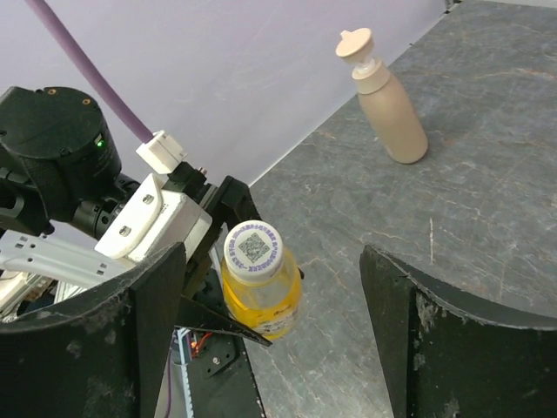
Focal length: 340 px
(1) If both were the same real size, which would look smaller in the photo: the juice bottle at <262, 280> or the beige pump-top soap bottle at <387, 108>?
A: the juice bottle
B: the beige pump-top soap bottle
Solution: B
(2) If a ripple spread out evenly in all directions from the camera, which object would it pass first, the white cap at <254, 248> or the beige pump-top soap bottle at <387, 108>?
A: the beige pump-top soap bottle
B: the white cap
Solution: B
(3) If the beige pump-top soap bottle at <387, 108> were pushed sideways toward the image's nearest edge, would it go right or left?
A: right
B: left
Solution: A
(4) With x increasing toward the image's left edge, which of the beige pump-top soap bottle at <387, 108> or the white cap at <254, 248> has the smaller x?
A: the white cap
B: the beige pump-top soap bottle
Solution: B
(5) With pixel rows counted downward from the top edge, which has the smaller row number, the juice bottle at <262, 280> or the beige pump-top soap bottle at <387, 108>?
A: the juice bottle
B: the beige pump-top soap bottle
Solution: B
